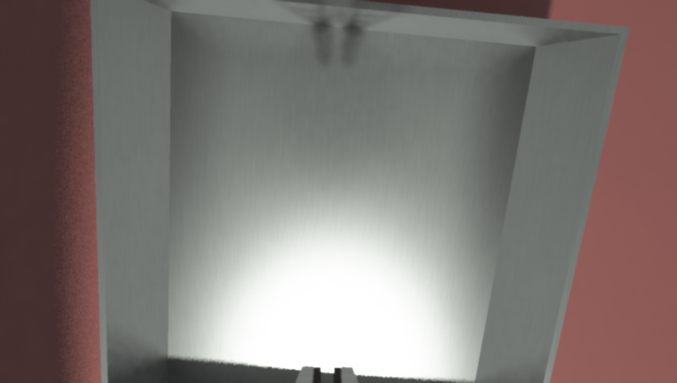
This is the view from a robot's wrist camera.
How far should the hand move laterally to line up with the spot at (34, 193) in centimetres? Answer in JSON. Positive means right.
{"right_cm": -15.6}
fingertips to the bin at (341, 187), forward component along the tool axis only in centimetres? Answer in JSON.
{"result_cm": 11.0}
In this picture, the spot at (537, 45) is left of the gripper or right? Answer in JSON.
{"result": "right"}
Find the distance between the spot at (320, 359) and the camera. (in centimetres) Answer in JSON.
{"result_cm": 27.1}
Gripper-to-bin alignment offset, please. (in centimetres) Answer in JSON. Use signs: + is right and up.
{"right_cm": 0.6, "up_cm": 3.5}
